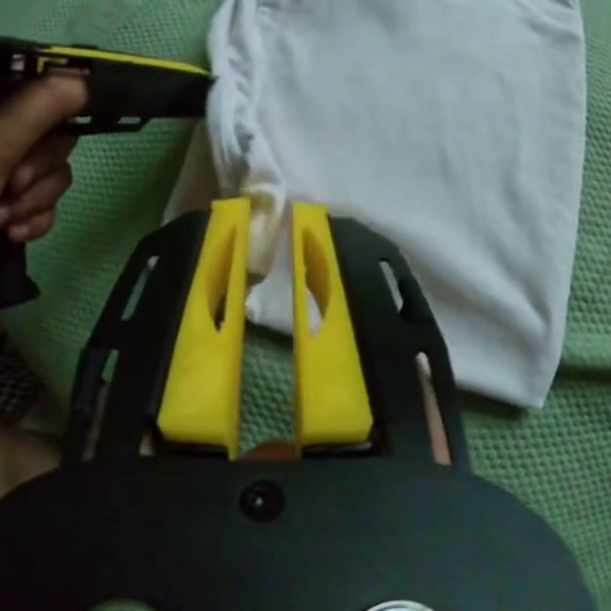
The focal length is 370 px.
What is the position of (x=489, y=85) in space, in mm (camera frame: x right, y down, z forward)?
(119, -129, 190)

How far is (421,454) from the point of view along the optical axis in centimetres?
6.4

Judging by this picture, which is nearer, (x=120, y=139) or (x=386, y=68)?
(x=386, y=68)

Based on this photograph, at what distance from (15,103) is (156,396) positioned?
0.409 feet

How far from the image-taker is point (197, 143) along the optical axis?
206 millimetres

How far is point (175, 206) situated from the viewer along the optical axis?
0.695 feet

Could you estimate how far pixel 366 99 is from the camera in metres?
0.195

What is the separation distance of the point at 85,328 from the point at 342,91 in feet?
0.738

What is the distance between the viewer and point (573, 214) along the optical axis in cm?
18.8

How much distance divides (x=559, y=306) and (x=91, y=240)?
295mm

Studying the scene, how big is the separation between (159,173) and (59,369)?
0.155 meters

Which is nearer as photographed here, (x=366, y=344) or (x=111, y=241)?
(x=366, y=344)

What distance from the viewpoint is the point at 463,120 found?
0.191 m

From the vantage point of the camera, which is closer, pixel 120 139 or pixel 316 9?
pixel 316 9

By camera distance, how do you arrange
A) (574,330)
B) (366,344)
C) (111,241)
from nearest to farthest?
(366,344) → (574,330) → (111,241)

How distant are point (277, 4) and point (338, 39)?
0.050 meters

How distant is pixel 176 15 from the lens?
22.7 centimetres

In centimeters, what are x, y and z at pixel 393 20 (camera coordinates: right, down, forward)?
(6.3, -18.3, 19.5)

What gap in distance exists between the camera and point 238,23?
7.38 inches

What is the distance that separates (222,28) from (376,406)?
234 millimetres

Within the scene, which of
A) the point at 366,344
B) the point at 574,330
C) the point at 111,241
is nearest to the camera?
the point at 366,344

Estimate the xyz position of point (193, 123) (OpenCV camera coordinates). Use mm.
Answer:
(-73, -117, 216)

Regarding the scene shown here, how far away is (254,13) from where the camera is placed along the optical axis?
190 mm
